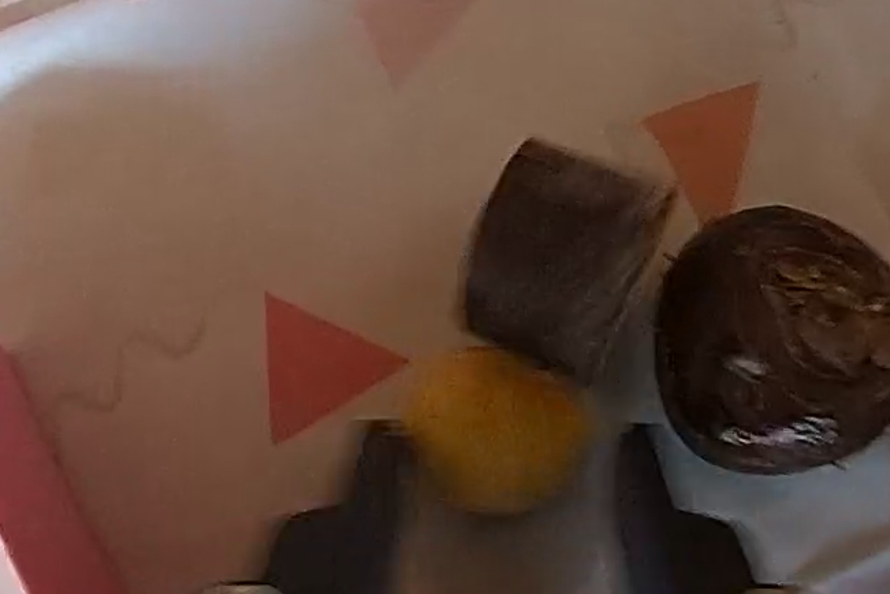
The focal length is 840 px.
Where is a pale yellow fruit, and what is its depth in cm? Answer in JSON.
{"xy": [498, 430], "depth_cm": 11.6}
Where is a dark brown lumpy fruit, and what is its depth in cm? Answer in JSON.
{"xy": [786, 331], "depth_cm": 11.9}
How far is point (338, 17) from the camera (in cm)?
17.1
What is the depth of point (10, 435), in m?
0.122
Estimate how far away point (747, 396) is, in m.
0.118
